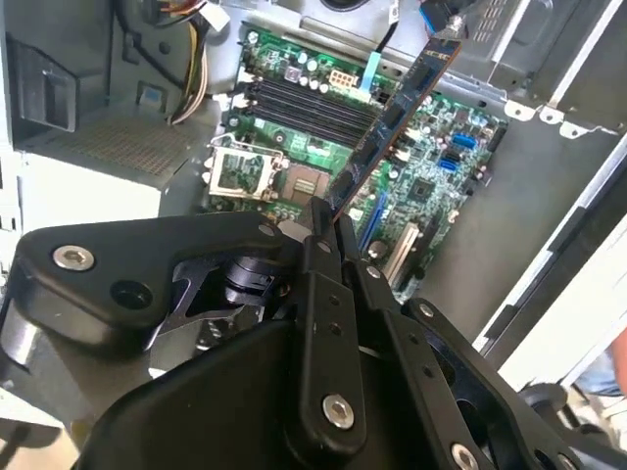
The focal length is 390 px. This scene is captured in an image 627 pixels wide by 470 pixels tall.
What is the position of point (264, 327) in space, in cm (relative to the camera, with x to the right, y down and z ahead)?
(-1.0, 2.0, 8.3)

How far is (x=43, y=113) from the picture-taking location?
0.209 meters

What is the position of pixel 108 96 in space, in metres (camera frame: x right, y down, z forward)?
(-0.185, -0.125, 0.347)

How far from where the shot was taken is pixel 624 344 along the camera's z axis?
55.5cm

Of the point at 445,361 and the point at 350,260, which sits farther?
the point at 350,260

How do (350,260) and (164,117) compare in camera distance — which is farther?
(164,117)

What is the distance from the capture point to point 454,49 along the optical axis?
0.130 metres

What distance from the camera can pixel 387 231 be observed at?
15.97 inches

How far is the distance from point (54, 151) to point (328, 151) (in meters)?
0.218

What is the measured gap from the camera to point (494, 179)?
35.4 cm

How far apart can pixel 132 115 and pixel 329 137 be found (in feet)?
0.563

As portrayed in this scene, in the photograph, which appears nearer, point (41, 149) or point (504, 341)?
point (41, 149)

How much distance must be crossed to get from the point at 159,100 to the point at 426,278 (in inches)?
12.86

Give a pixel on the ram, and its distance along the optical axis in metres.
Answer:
(392, 117), 0.145 metres

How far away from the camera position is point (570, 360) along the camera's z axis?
0.521 m

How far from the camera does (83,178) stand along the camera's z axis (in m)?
0.226

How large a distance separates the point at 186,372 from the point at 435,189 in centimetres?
35.5

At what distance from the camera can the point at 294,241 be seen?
0.127 metres
